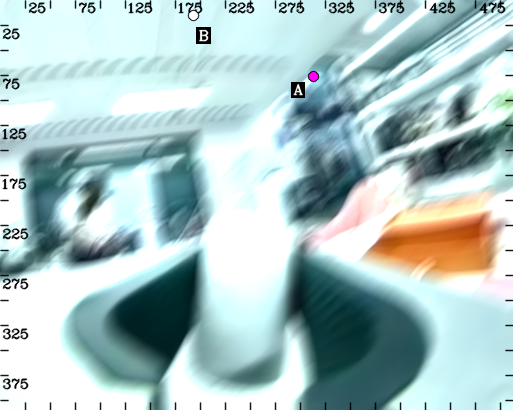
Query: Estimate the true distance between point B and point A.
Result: roughly 17.6 feet
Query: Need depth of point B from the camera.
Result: roughly 5.9 feet
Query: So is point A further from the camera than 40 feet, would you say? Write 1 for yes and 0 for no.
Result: 0
